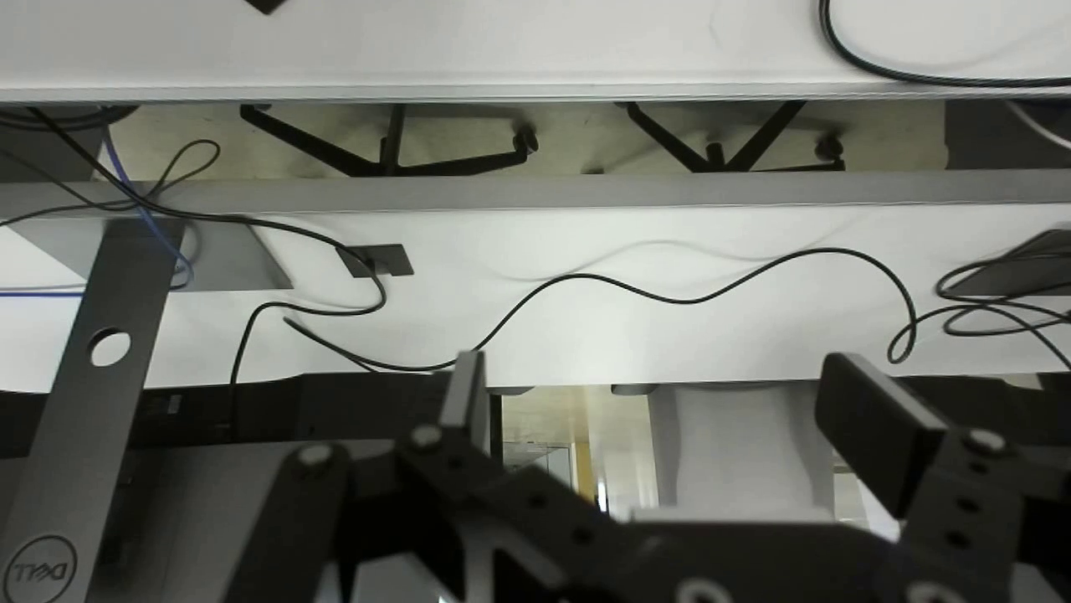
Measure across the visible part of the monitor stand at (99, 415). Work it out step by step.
Physical size ≈ 8.4 cm
Opposite edges: (45, 401), (132, 424)
Size in the image = √((132 - 45)² + (424 - 401)²) = 90 px
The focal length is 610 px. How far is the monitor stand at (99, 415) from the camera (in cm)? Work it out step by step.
Distance = focal length × physical size / size in the image = 610 × 8.4 / 90 = 56.9 cm
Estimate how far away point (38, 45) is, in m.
0.426
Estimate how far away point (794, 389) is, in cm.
151.9
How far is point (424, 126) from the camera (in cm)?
167.8
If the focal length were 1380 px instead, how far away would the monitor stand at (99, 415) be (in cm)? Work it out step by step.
Distance = focal length × physical size / size in the image = 1380 × 8.4 / 90 = 128.8 cm
